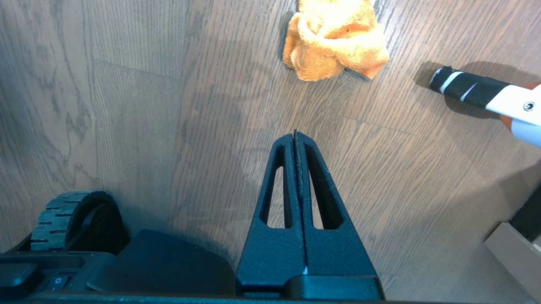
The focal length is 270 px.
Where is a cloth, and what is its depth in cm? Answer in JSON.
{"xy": [333, 37], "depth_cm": 31.9}
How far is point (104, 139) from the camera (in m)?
0.462
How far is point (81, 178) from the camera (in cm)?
49.9
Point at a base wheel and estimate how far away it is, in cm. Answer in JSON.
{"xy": [72, 219], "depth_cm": 40.4}
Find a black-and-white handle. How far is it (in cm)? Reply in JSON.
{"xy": [477, 90], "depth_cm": 30.6}
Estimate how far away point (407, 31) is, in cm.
36.5
